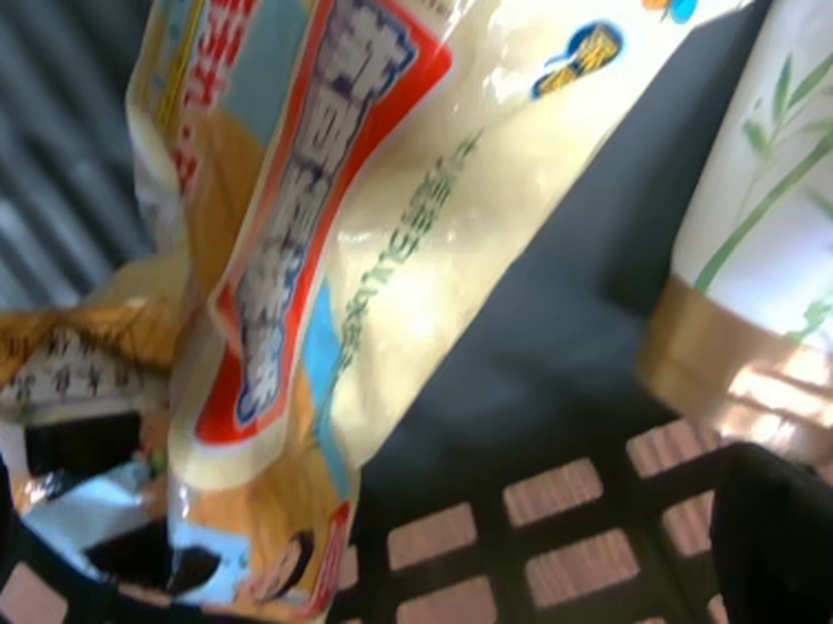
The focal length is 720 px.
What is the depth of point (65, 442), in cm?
12.2
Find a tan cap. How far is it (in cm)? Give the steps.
Position in the image: (779, 393)
Edges: (731, 438), (775, 334)
Span in the image = sqrt((775 - 731)^2 + (438 - 334)^2) = 113 px
Real span ≈ 2.5 cm
Depth = focal length * real span / span in the image = 720 * 2.5 / 113 = 15.9 cm
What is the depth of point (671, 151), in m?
0.18
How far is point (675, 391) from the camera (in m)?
0.16
